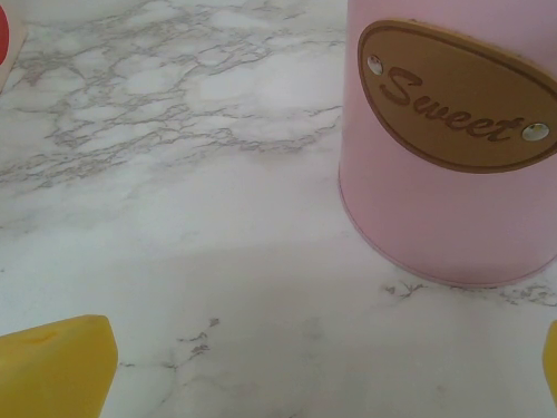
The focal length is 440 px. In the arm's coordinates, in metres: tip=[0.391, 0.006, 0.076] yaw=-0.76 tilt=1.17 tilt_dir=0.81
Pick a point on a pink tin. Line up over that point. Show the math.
Pink tin: pixel (472, 11)
Going straight down, the gripper lands at: (330, 415)
Gap right in the picture ≈ 0.029 m
Gap up in the picture ≈ 0.047 m
Picture right, in the arm's axes = (cos(yaw), sin(yaw)) = (cos(-0.76), sin(-0.76)) = (0.725, -0.689)
Picture up, in the arm's axes = (-sin(yaw), cos(yaw)) = (0.689, 0.725)
Move = gap right × picture right + gap up × picture up = 0.029 × (0.725, -0.689) + 0.047 × (0.689, 0.725) = (0.053, 0.014) m
Target = tip + move = (0.391, 0.006) + (0.053, 0.014) = (0.444, 0.020) m
Distance to move = √(0.053² + 0.014²) = 0.055 m
Lined up already (within 0.02 m)? 0.055 ≥ 0.02, so no
